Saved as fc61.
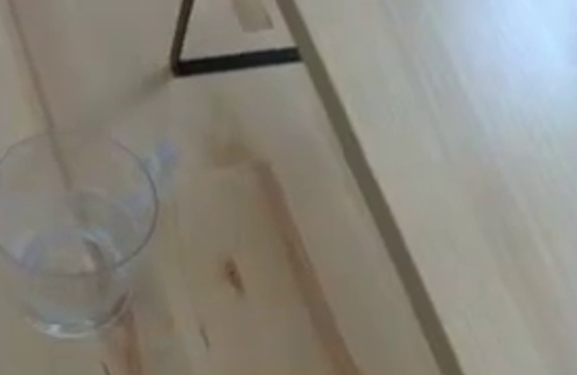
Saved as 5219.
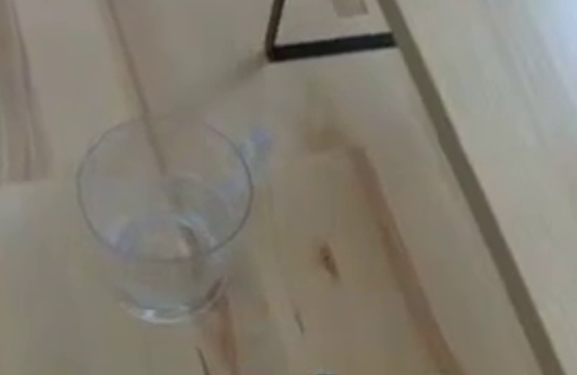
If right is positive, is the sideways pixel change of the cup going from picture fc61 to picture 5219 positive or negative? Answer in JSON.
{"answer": "positive"}

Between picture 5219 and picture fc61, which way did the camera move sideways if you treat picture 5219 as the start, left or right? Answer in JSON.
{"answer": "right"}

